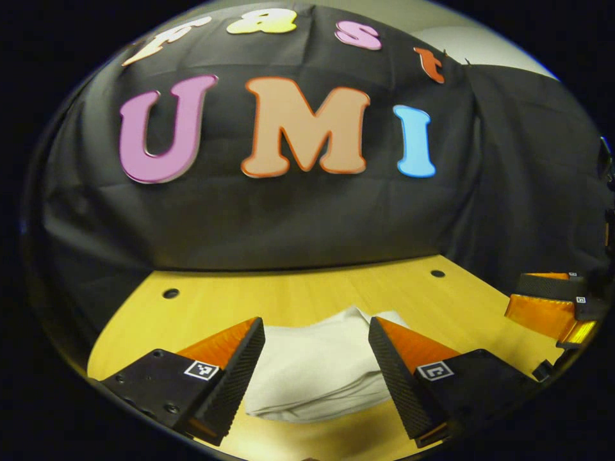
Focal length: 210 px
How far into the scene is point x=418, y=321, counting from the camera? 37.4 cm
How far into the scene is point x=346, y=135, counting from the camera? 47.2 cm
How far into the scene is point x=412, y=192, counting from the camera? 56.9 cm
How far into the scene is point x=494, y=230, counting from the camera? 63.6 cm
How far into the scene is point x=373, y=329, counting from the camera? 13.0 cm
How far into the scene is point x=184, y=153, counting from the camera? 38.7 cm
